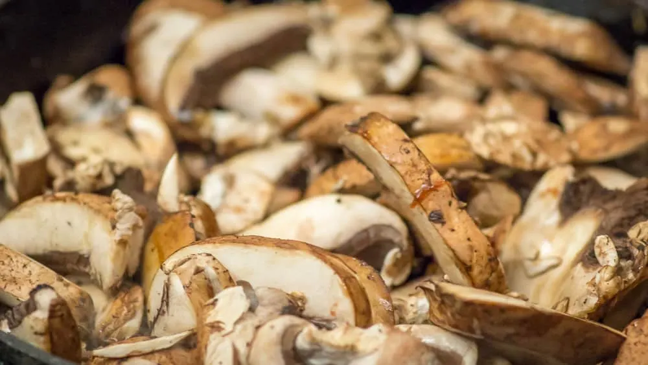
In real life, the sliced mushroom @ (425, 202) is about 0.051 metres long.
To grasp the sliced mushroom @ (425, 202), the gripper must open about 0.012 metres.
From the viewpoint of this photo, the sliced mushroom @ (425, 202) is 0.219 metres away.
